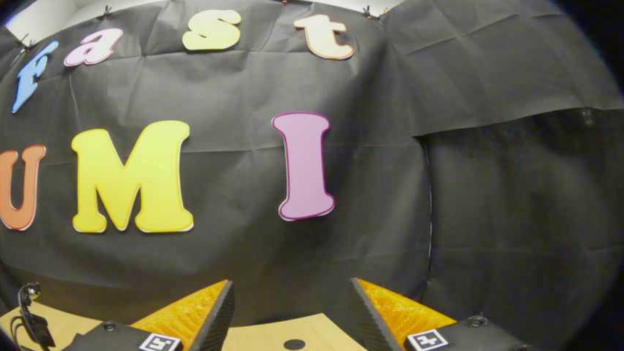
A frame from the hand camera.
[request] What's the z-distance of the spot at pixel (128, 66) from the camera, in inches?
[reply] 16.3
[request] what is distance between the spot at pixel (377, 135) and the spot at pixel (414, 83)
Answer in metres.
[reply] 0.264
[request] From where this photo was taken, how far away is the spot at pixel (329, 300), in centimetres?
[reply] 55.4
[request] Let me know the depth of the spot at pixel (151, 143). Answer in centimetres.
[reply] 41.2
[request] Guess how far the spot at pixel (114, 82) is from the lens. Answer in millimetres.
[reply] 390
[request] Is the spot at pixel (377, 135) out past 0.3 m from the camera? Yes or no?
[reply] yes
